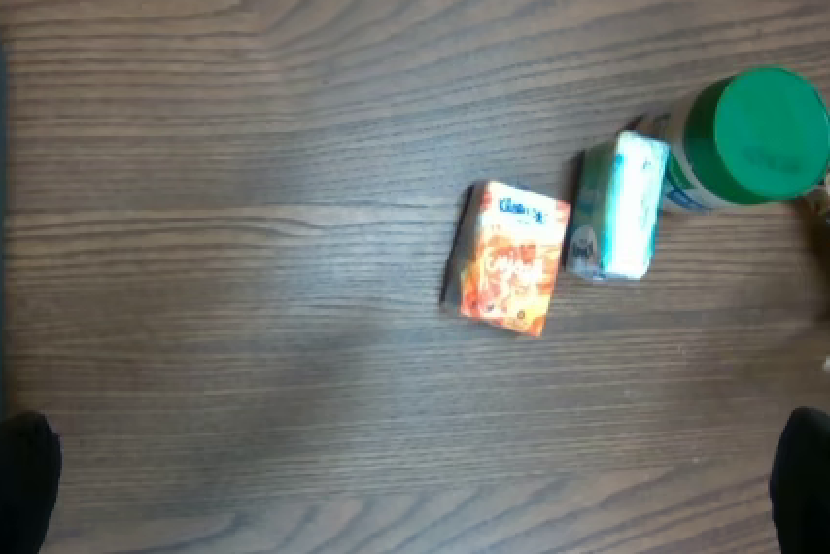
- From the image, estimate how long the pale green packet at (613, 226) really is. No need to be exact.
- Approx. 8 cm.
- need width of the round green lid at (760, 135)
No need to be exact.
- Approx. 7 cm.
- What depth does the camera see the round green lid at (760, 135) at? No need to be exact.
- Approx. 30 cm.
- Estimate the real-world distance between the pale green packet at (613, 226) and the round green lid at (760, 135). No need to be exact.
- Approx. 8 cm.
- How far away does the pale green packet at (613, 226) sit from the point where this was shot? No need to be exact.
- Approx. 32 cm.
